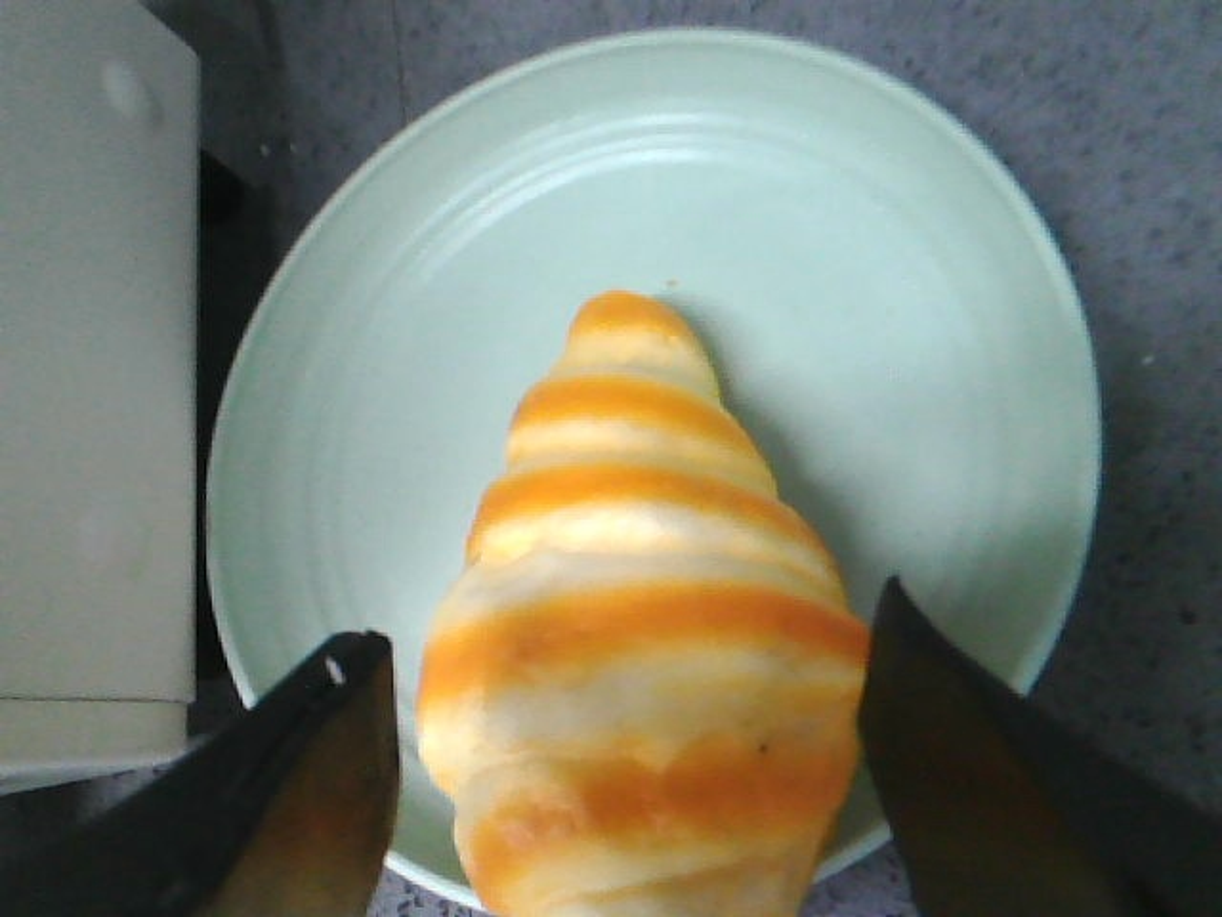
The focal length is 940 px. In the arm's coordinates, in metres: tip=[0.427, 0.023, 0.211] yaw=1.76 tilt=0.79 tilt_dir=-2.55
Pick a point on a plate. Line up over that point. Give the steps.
Plate: pixel (871, 281)
Spot straight below the gripper: (699, 709)
Gap right in the picture ≈ 0.028 m
Gap up in the picture ≈ 0.095 m
Picture right, in the arm's axes = (cos(yaw), sin(yaw)) = (cos(1.76), sin(1.76)) = (-0.188, 0.982)
Picture up, in the arm's axes = (-sin(yaw), cos(yaw)) = (-0.982, -0.188)
Move = gap right · picture right + gap up · picture up = 0.028 · (-0.188, 0.982) + 0.095 · (-0.982, -0.188) = (-0.099, 0.010) m
New position = tip + move = (0.427, 0.023) + (-0.099, 0.010) = (0.328, 0.033) m
Length of the move = √((-0.099)² + 0.010²) = 0.100 m
Lined up to begin with (within 0.02 m)? 0.100 ≥ 0.02, so no
